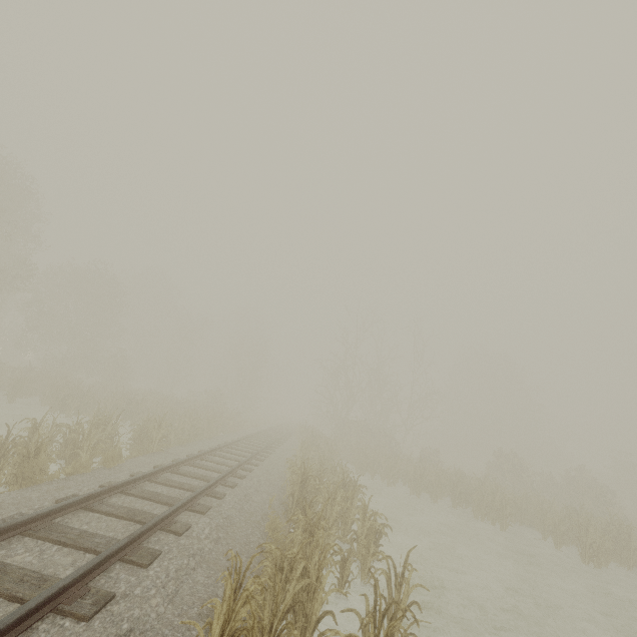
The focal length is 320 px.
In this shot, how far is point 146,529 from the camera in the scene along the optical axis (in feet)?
17.6

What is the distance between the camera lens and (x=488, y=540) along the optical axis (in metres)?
13.4

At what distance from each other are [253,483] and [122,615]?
721 centimetres

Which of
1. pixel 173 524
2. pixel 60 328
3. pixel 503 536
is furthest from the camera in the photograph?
pixel 60 328

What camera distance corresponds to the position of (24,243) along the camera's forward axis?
25019 millimetres

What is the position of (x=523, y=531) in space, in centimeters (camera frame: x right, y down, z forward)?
(1014, 1057, 1588)

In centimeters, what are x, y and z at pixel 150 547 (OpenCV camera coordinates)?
(-276, 377, 525)

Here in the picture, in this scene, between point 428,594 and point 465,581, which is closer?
point 428,594

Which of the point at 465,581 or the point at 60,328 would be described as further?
the point at 60,328

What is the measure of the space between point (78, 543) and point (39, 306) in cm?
3255

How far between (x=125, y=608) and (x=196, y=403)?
80.1 ft

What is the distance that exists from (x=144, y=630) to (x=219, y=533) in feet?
9.81

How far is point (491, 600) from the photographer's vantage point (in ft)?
27.8

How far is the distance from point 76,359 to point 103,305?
5.56 metres

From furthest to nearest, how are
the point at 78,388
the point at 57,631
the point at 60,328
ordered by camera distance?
the point at 60,328 → the point at 78,388 → the point at 57,631

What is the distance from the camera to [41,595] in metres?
3.39

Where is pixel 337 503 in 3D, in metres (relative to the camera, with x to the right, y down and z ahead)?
(0.52, 5.24, 9.05)

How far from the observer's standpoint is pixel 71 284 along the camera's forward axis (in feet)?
100

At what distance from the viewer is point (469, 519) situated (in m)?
16.0

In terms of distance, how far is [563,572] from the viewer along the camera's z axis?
11625 millimetres

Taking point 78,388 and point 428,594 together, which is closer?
point 428,594

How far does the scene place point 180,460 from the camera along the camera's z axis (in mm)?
10187
